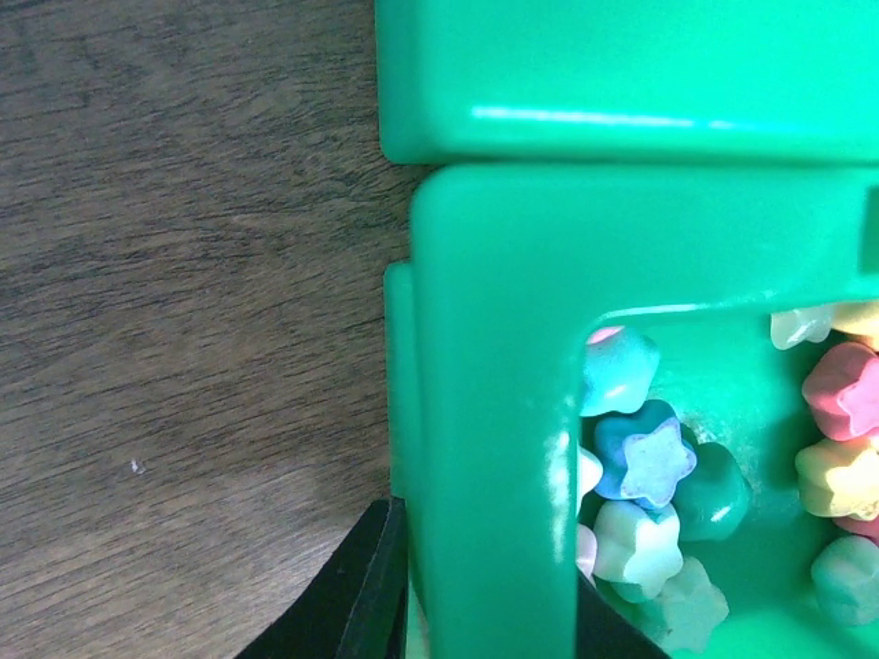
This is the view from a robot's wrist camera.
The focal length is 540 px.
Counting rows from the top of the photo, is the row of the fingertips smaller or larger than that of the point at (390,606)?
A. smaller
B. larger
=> A. smaller
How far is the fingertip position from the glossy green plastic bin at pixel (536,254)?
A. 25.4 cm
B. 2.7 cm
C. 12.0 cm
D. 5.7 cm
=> D. 5.7 cm
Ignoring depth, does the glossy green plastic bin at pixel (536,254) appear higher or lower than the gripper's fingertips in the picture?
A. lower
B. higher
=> B. higher
